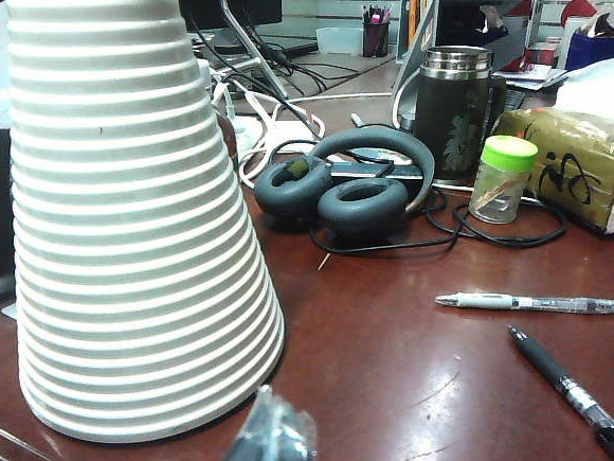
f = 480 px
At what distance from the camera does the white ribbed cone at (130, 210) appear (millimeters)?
The depth is 237 millimeters.

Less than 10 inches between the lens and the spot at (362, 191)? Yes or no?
No

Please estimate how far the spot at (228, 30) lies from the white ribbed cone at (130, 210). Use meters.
approx 0.885 meters

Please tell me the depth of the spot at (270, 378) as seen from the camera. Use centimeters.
Its depth is about 30.9 centimeters.

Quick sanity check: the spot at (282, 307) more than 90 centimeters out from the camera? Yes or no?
No

